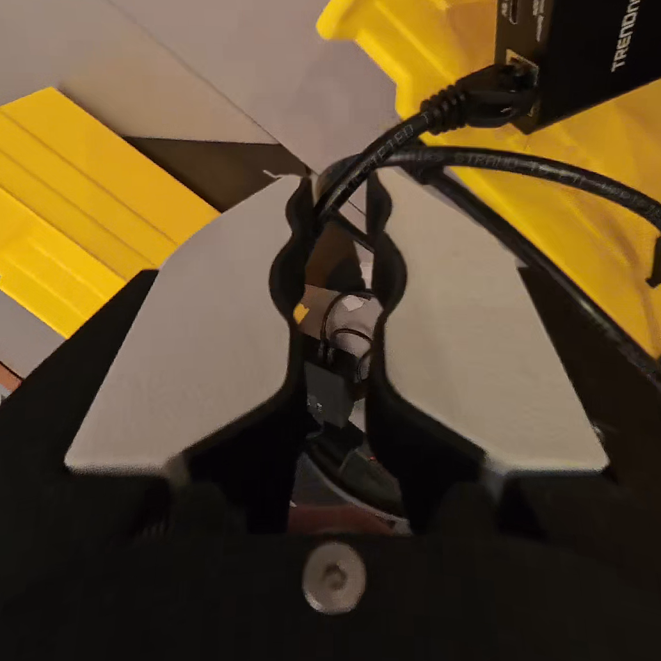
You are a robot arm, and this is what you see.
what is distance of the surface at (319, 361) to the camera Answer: 495 millimeters or so.
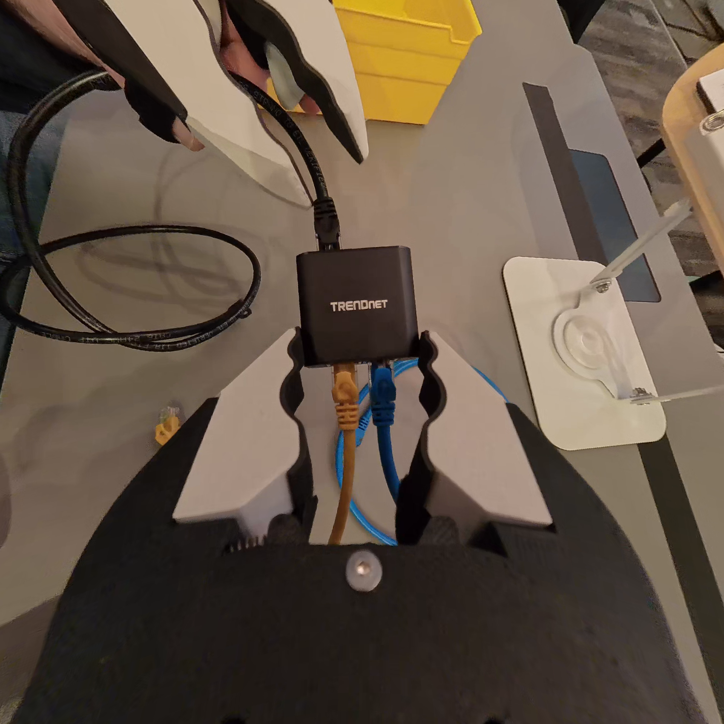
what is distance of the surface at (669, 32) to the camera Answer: 2305 millimeters or so.
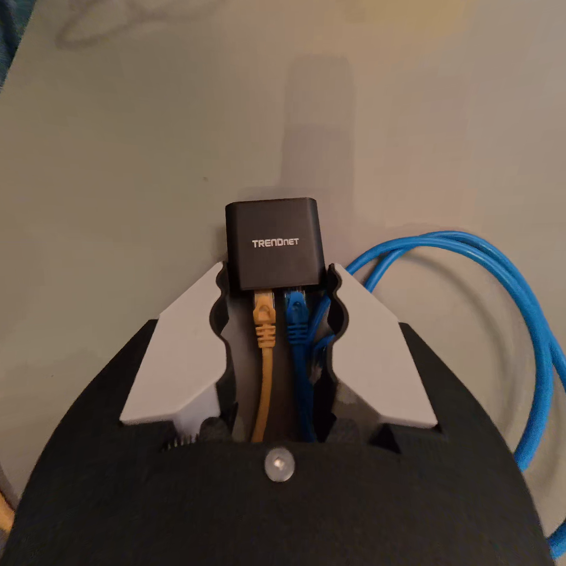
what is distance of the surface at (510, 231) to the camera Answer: 168 millimeters or so.
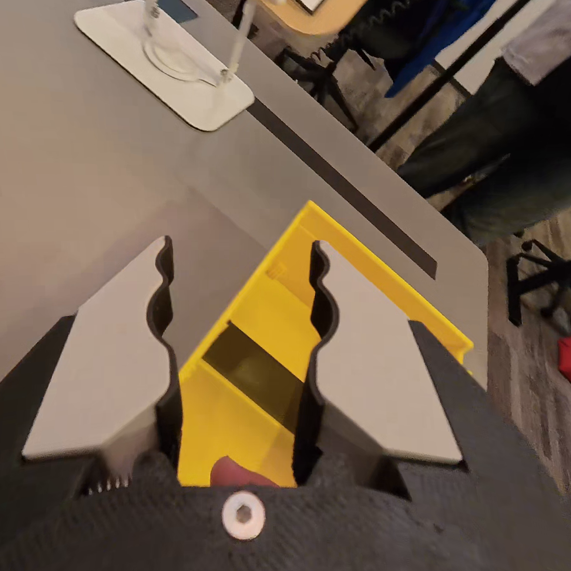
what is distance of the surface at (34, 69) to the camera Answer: 341 millimeters or so.
